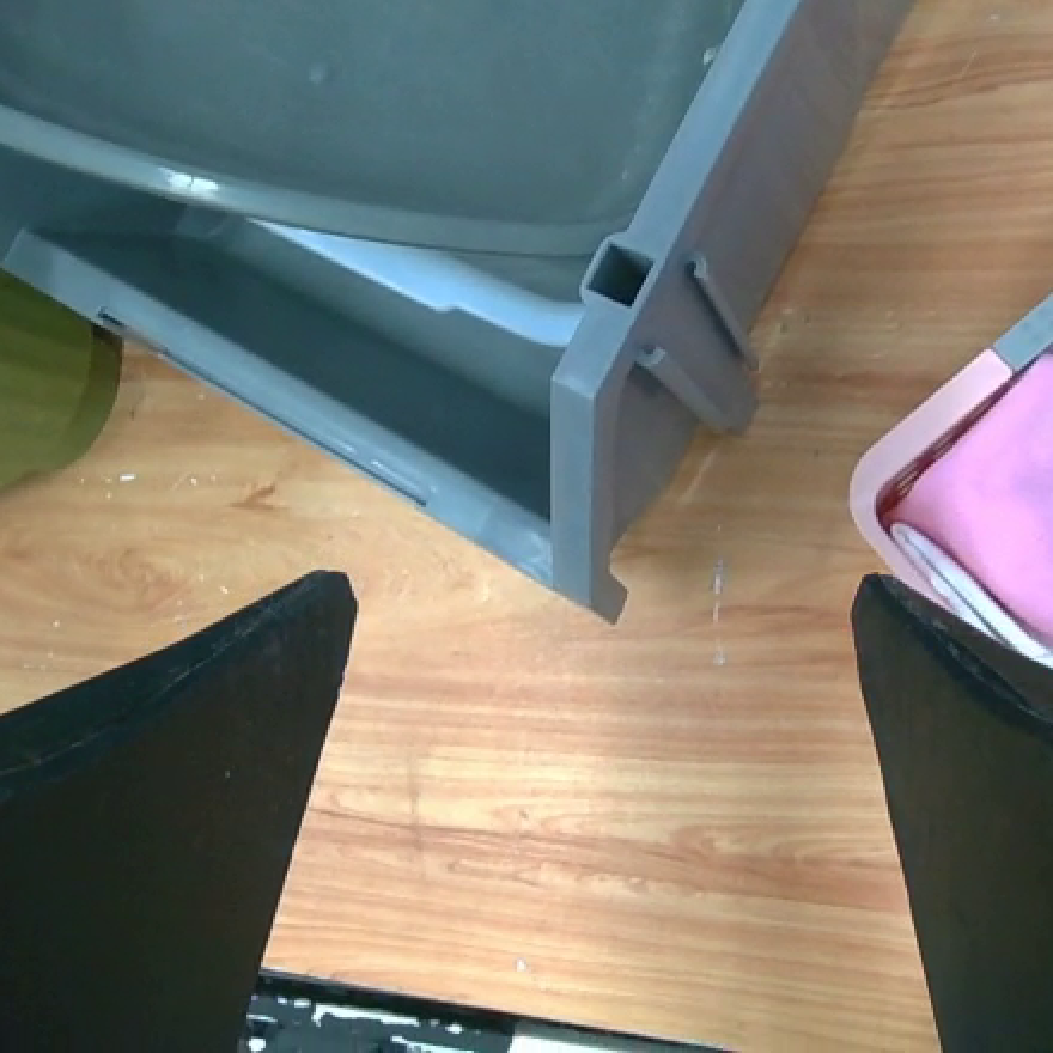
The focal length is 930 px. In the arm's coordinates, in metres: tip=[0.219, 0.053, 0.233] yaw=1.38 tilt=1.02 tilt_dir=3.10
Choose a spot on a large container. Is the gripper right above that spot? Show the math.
Large container: pixel (451, 180)
Where the gripper would land: (757, 599)
Gap right in the image ~ -0.082 m
Gap up in the image ~ 0.131 m
Image right, in the arm's axes = (cos(yaw), sin(yaw)) = (cos(1.38), sin(1.38)) = (0.190, 0.982)
Image up, in the arm's axes = (-sin(yaw), cos(yaw)) = (-0.982, 0.190)
Move = gap right * image right + gap up * image up = -0.082 * (0.190, 0.982) + 0.131 * (-0.982, 0.190) = (-0.144, -0.056) m
Target = tip + move = (0.219, 0.053) + (-0.144, -0.056) = (0.075, -0.003) m
Length of the move = sqrt((-0.144)**2 + (-0.056)**2) = 0.155 m
Lined up (within 0.02 m)? 0.155 >= 0.02, so no
